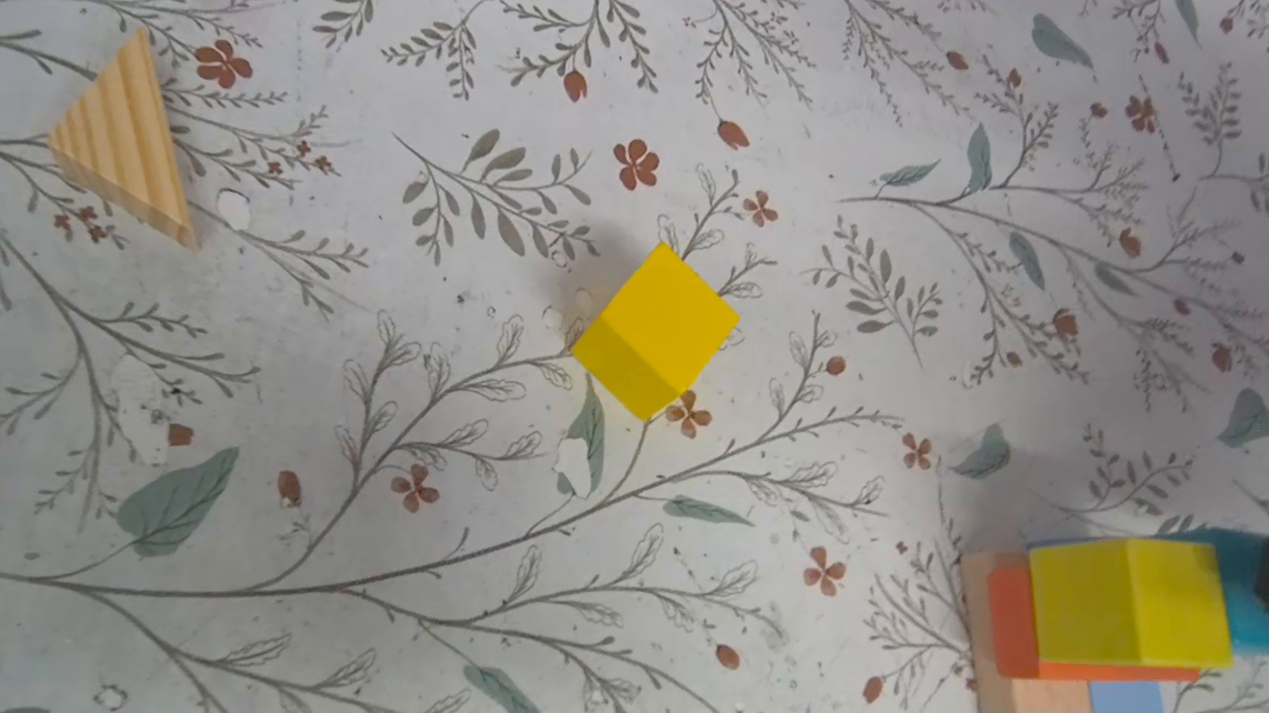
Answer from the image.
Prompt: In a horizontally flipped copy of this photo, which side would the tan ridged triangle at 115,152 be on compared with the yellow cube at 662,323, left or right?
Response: Right

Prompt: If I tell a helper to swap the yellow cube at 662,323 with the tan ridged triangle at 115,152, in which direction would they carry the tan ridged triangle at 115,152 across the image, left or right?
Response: Right

